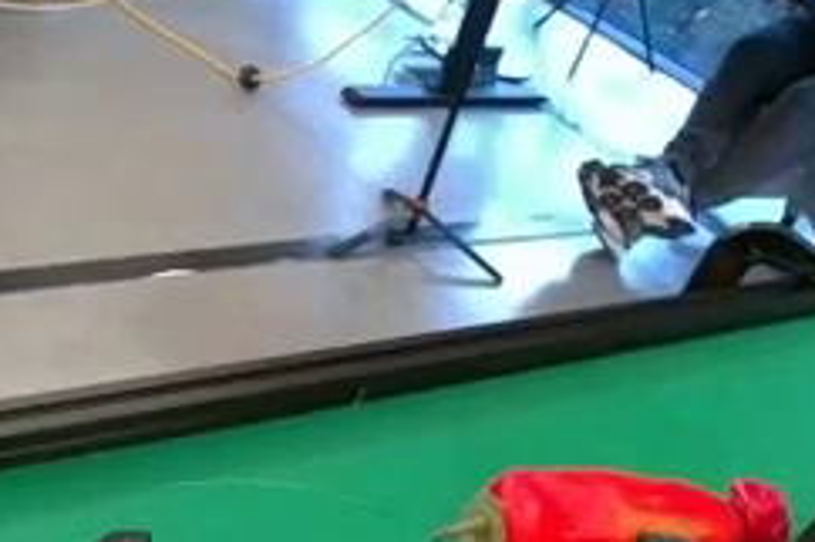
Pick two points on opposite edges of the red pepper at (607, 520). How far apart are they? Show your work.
True size ≈ 12.8 cm
Edges: (463, 520), (789, 520)
Size in the image = 789 - 463 = 326 px
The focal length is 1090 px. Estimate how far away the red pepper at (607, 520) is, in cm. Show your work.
Depth = focal length · true size / size in the image = 1090 · 12.8 / 326 = 42.8 cm
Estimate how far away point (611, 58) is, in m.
3.355
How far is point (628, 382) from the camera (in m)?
0.536
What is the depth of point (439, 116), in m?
2.726
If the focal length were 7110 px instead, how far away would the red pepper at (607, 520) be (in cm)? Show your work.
Depth = focal length · true size / size in the image = 7110 · 12.8 / 326 = 279.2 cm
